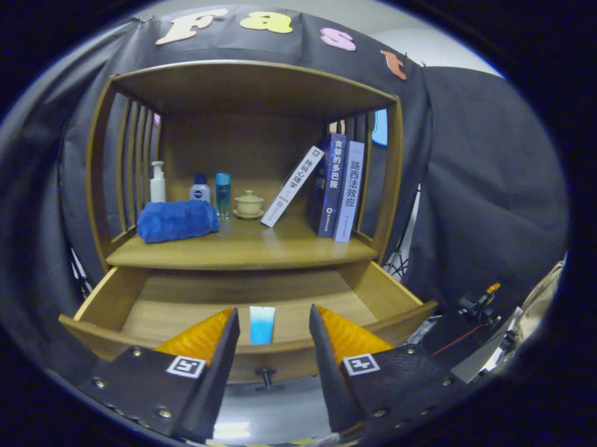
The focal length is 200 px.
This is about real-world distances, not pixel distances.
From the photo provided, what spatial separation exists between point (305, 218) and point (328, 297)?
0.29 m

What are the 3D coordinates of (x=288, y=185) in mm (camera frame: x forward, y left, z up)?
(474, 22, 104)

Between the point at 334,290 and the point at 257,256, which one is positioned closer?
the point at 257,256

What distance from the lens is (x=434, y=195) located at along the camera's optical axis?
103.9 centimetres

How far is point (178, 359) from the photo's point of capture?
5.6 cm

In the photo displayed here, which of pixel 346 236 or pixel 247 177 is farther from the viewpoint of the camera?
pixel 247 177

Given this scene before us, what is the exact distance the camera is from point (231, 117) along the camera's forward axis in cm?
51.9

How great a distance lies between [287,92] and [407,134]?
2.676ft

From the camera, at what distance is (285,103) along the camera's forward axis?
0.44 m

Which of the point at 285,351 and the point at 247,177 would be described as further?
the point at 247,177

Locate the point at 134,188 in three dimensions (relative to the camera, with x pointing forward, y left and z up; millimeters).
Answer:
(341, 362, 97)

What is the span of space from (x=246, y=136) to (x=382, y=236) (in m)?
0.49

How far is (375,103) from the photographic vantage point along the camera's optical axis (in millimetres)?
352

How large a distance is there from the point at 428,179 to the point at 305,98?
1.05 m

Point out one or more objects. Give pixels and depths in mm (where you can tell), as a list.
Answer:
- pulled-out wooden drawer (110,298): 206 mm
- saucer (244,216): 539 mm
- white book (291,186): 475 mm
- small blue-capped white bottle (199,188): 514 mm
- white pump bottle (158,182): 436 mm
- small blue-and-white tube (262,325)

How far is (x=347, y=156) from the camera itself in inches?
15.71

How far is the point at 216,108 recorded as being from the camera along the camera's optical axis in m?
0.45

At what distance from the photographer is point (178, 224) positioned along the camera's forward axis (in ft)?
1.13
